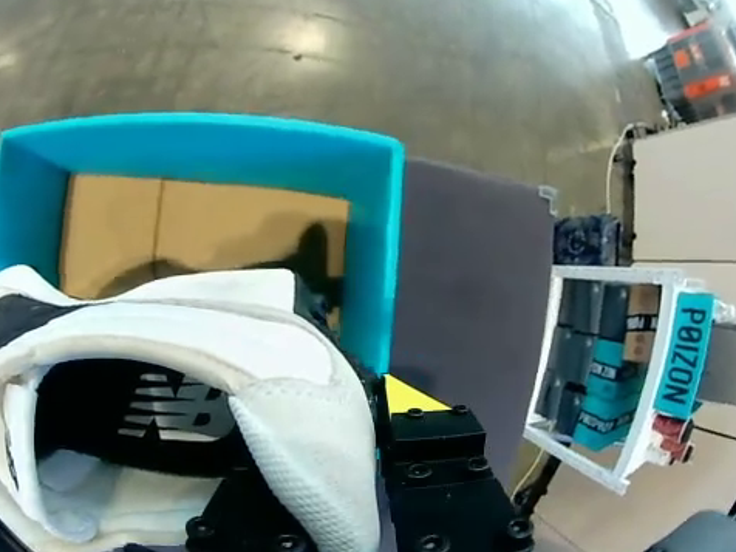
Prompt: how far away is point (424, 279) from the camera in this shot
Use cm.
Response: 38.9 cm

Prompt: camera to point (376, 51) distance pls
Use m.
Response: 1.134 m

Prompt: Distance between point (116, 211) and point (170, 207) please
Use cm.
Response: 7.1 cm

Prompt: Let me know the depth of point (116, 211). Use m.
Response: 0.278 m

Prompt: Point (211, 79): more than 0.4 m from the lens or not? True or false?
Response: true

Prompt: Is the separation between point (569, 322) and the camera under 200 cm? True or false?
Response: true

